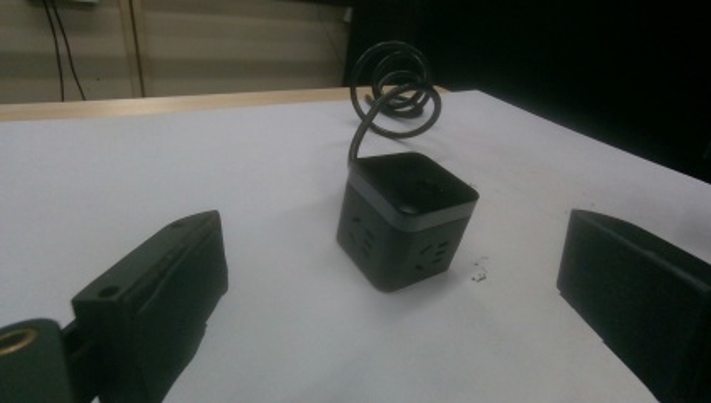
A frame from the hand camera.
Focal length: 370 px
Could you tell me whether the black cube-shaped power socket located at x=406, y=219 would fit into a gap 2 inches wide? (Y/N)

N

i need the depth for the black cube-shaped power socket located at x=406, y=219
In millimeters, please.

181 millimeters.

